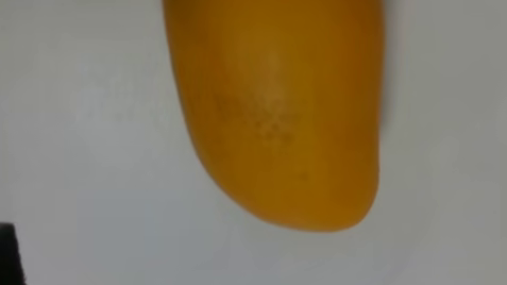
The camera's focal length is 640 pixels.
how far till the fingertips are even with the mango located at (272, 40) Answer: ~0.061 metres.
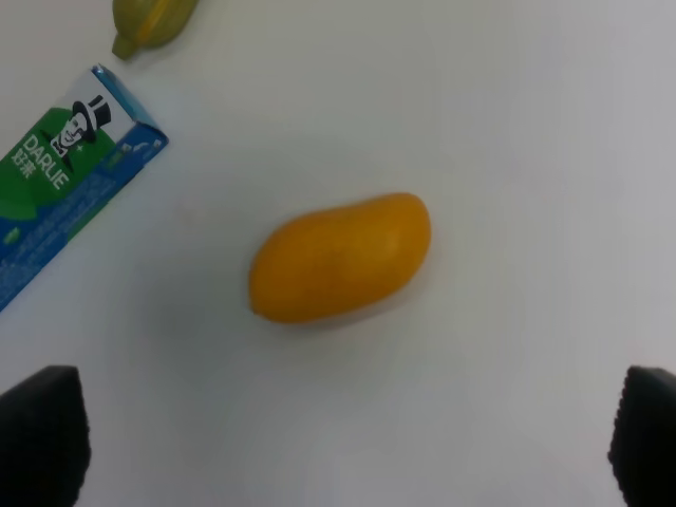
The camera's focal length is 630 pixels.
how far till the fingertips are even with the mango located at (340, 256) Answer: ~0.235 metres.
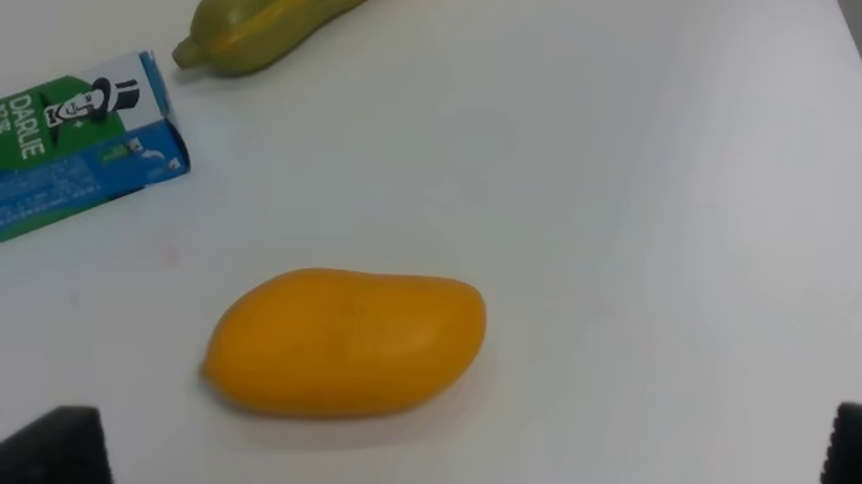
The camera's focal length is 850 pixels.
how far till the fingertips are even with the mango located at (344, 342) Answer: ~0.211 metres.
